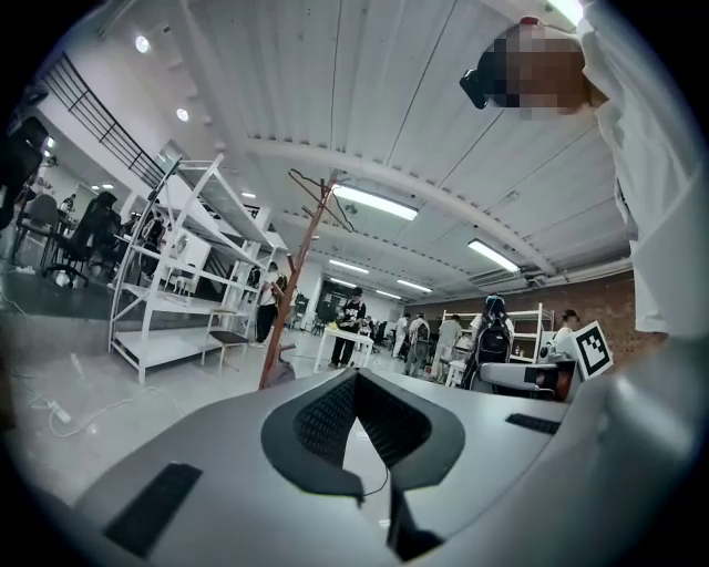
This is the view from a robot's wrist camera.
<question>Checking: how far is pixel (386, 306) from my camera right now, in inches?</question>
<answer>approx. 215.5 inches</answer>
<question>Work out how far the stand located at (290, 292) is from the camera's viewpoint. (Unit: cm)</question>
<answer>approx. 65.3 centimeters</answer>
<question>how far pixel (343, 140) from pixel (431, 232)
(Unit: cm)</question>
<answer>approx. 215.7 centimeters</answer>
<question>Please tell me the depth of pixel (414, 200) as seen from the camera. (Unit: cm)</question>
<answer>approx. 229.0 centimeters</answer>
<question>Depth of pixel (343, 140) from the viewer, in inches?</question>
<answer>approx. 63.1 inches</answer>
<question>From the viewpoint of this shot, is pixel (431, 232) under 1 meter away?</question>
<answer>no</answer>
